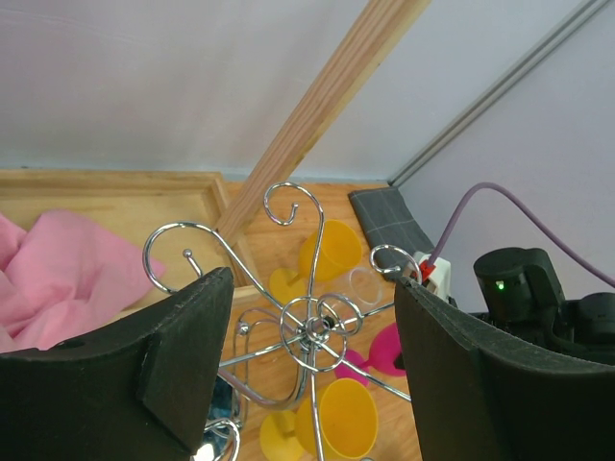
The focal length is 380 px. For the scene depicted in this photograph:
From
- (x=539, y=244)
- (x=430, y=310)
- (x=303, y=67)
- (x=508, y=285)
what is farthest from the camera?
(x=539, y=244)

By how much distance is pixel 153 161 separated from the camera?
0.65 m

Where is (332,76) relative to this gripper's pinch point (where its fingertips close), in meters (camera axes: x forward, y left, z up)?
(0.247, -0.020, 0.185)

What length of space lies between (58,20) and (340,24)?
0.36 meters

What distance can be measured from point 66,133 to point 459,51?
68.6 centimetres

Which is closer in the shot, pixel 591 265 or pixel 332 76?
pixel 332 76

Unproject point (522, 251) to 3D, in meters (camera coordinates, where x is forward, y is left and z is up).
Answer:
(0.386, -0.216, -0.018)

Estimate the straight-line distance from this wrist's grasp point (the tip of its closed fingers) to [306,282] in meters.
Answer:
0.53

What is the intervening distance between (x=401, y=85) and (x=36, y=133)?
24.15 inches

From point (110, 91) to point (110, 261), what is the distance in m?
0.23

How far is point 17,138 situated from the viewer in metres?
0.51

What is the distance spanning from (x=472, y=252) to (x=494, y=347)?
927 millimetres

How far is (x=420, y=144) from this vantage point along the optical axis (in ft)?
3.19

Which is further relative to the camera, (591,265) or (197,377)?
(591,265)

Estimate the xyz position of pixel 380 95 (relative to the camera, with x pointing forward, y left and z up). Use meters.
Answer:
(0.734, -0.131, 0.271)

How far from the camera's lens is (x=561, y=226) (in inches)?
30.64

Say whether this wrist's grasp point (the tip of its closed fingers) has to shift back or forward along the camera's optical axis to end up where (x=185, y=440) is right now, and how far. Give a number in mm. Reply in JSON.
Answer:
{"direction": "back", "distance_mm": 48}

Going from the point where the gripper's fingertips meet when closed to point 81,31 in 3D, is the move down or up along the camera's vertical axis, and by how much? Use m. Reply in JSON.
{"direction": "up", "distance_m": 0.249}

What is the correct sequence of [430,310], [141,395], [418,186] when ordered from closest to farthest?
[141,395] → [430,310] → [418,186]

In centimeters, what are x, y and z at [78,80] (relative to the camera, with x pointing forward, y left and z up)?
(46.8, 29.7, 19.4)

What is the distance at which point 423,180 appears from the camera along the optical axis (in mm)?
1025

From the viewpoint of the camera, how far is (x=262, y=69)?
571 mm

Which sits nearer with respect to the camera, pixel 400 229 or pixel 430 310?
pixel 430 310

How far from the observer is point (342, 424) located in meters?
0.47

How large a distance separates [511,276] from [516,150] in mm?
588

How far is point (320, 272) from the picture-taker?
1.924 ft

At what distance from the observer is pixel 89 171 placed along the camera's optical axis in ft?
1.78
